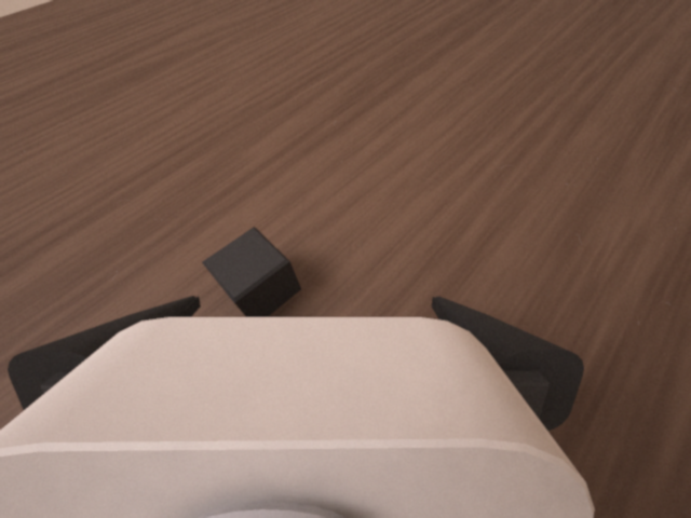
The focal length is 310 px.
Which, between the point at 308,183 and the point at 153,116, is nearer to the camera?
the point at 308,183

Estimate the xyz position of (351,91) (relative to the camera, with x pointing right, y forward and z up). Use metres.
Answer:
(0.006, 0.296, 0.161)

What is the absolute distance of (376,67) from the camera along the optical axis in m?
0.32

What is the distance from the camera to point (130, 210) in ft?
0.74

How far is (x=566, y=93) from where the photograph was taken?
0.27 m

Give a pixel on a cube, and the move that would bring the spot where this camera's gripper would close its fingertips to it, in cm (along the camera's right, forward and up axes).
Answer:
(254,274), offset (-3.0, 0.2, 1.3)

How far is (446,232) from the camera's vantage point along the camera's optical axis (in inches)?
7.61

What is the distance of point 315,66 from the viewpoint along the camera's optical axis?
330 mm

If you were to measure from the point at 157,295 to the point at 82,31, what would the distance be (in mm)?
512

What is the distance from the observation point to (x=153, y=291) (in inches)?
7.30

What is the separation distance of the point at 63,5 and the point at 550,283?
818 millimetres

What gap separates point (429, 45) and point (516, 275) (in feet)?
0.96

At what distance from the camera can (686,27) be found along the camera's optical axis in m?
0.31

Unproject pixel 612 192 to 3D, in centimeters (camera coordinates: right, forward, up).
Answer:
(17.4, 20.1, 4.3)

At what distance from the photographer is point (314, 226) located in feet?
0.67

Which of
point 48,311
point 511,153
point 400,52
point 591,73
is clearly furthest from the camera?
point 400,52

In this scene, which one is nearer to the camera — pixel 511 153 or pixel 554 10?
pixel 511 153

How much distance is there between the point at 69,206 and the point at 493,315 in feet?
1.00
